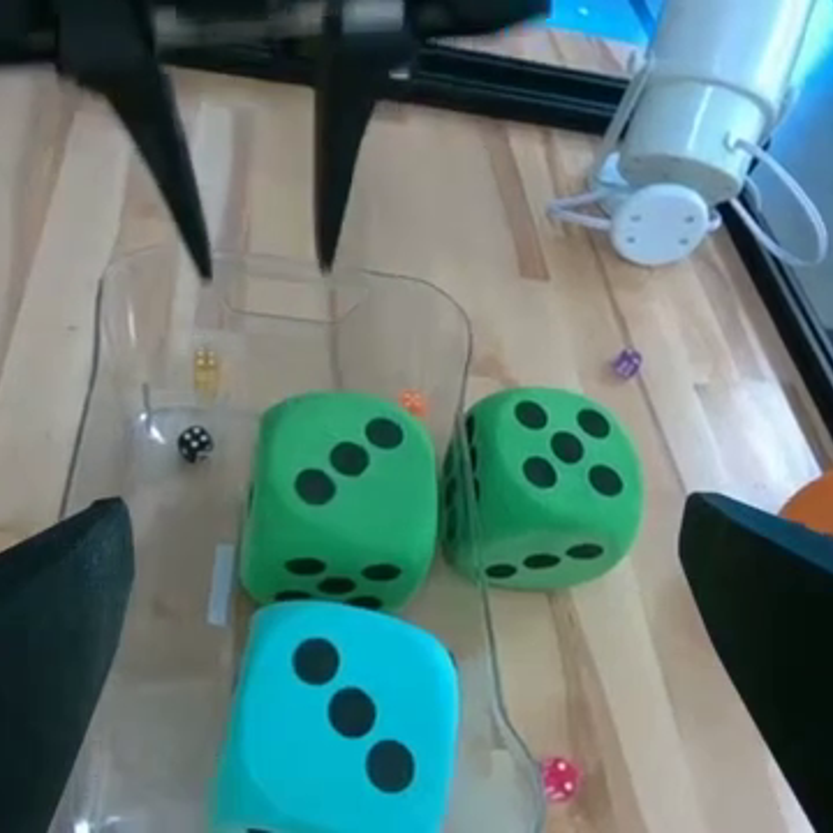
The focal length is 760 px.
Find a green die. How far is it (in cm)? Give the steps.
Position in the image: (343, 498)
Endpoints: (250, 495), (435, 503)
Size in the image = sqrt((435 - 250)^2 + (503 - 495)^2) = 185 px
True size ≈ 7.7 cm
Distance from the camera = focal length * true size / size in the image = 760 * 7.7 / 185 = 31.6 cm
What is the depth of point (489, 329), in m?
0.509
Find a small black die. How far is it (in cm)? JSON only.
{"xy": [193, 443], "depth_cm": 39.1}
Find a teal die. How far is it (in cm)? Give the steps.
Position in the image: (343, 727)
Endpoints: (232, 717), (459, 717)
Size in the image = 459 - 232 = 227 px
True size ≈ 8.0 cm
Distance from the camera = focal length * true size / size in the image = 760 * 8.0 / 227 = 26.8 cm
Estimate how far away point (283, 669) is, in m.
0.266
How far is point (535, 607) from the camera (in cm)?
39.4
